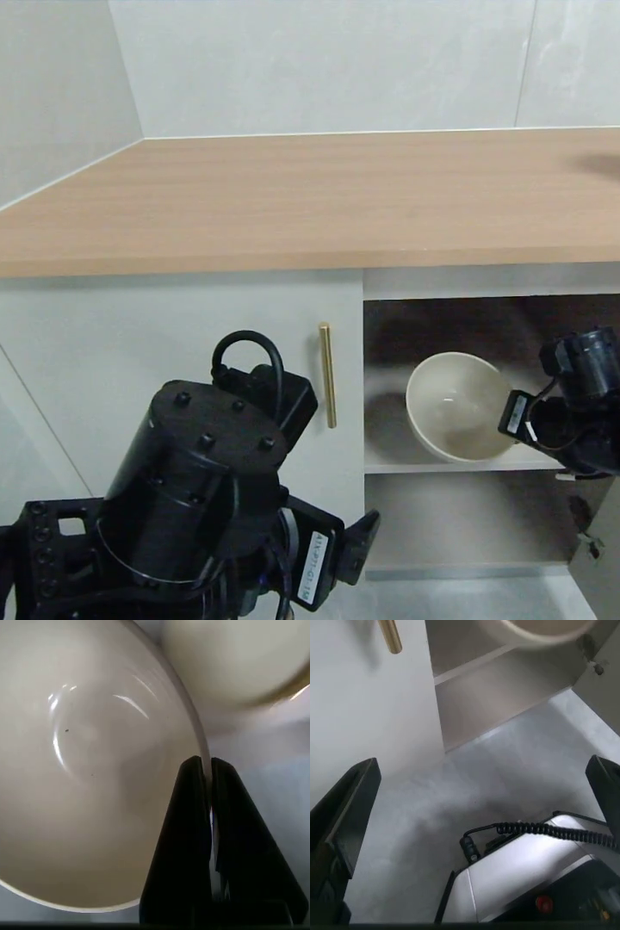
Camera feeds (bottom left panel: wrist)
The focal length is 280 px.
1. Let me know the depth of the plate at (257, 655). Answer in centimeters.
22.2 cm.
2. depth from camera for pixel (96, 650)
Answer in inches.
5.9 in.
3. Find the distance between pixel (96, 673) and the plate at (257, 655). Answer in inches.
5.4 in.
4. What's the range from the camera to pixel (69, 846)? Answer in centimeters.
17.4 cm.
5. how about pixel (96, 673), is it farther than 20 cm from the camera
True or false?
False.
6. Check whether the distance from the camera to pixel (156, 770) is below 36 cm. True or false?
True.
